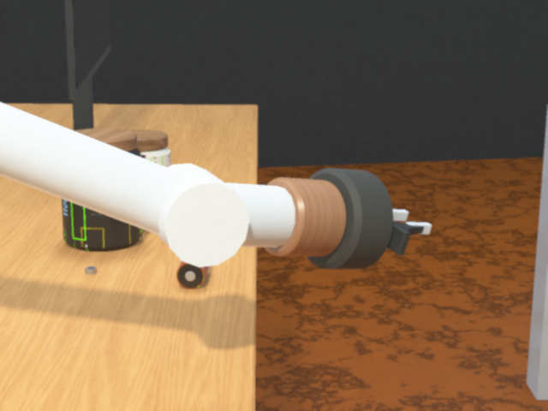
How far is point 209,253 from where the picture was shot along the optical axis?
64.5 centimetres

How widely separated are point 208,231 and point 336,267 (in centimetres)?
12.9

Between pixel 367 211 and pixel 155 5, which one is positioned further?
pixel 155 5

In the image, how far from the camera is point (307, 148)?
4.76 m

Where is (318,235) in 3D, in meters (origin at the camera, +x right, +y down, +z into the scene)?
(0.032, 0.022, 0.702)

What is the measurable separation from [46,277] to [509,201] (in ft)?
11.21

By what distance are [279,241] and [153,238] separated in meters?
0.38

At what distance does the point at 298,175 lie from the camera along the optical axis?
457.1 centimetres

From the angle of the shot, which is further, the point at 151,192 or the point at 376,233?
the point at 376,233

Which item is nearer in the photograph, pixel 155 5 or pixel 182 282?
pixel 182 282

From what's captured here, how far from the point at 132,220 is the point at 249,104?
403.2 cm

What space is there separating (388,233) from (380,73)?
13.439 feet

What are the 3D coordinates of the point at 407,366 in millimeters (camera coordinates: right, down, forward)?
(332, 401, 2470)

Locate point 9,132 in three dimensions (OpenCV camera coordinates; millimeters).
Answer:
(-165, -46, 619)

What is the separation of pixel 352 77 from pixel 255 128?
3.06 meters

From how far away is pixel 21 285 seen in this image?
0.90 metres

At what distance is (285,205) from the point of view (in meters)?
0.69

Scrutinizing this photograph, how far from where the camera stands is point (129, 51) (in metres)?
4.47

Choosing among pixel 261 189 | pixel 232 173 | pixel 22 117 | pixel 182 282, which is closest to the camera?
pixel 22 117

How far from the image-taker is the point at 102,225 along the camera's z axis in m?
0.99

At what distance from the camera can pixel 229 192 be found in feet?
2.10

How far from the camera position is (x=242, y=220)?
64.7 centimetres

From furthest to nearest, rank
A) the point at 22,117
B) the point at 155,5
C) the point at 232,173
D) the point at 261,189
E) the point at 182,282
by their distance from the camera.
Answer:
the point at 155,5 > the point at 232,173 > the point at 182,282 > the point at 261,189 > the point at 22,117
